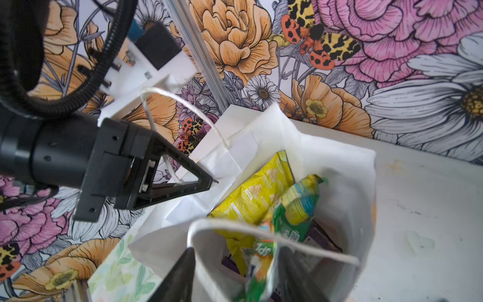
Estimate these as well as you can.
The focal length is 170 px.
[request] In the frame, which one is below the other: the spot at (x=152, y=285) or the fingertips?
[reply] The spot at (x=152, y=285)
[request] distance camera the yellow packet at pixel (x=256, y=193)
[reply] 21.1 cm
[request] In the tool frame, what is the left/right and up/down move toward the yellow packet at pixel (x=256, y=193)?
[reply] Right: 2.2 cm and down: 4.3 cm
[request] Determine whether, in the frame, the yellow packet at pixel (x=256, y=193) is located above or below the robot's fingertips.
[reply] Above
